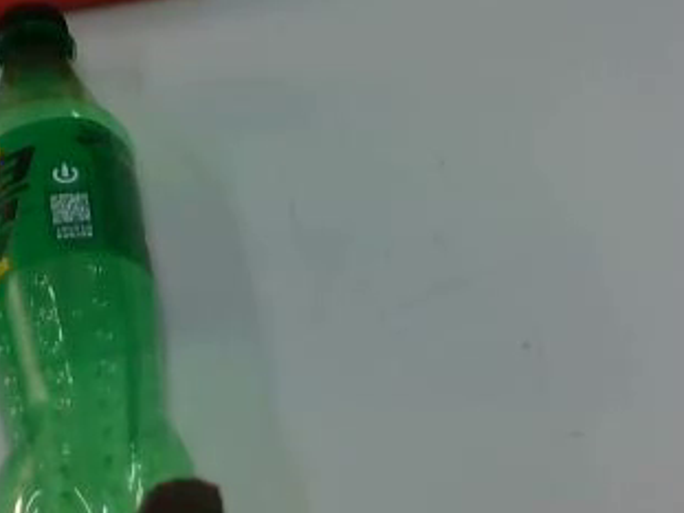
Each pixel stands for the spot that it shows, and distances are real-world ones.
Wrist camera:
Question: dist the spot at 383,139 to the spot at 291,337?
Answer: 99 mm

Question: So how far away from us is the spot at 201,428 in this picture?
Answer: 450 mm

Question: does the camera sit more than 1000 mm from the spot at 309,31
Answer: No

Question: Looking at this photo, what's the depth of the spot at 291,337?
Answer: 471 mm

